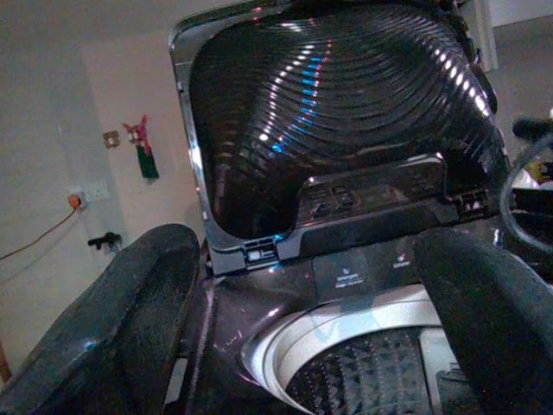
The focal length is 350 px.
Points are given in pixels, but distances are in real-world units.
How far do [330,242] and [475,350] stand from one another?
0.45 metres

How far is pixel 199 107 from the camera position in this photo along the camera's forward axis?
19.05 inches

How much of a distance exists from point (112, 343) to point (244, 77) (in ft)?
1.52

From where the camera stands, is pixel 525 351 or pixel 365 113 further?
pixel 365 113

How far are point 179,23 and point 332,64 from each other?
23.0 centimetres

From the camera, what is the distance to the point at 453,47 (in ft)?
1.64

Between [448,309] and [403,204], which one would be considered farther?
[403,204]

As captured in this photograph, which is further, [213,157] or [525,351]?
[213,157]

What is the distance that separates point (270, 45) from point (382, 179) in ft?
0.80

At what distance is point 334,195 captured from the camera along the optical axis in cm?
50.4

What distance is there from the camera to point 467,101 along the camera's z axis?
489mm

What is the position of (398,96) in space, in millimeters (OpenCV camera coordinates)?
(164, -152, 476)

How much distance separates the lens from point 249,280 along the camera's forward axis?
520mm

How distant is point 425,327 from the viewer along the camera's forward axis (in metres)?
0.60

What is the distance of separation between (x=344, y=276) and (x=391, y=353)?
17.7cm

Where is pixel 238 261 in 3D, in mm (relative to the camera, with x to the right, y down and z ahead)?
(-59, 78, 513)

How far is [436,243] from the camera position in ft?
0.30

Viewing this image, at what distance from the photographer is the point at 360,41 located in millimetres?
482

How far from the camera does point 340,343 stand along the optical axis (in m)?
0.56

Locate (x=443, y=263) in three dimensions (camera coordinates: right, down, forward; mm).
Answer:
(42, 14, 89)

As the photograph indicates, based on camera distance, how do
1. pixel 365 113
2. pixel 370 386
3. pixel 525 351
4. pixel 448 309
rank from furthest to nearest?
pixel 370 386, pixel 365 113, pixel 448 309, pixel 525 351

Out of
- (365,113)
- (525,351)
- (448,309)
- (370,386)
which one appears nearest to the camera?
(525,351)

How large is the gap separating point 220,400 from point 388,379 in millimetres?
415
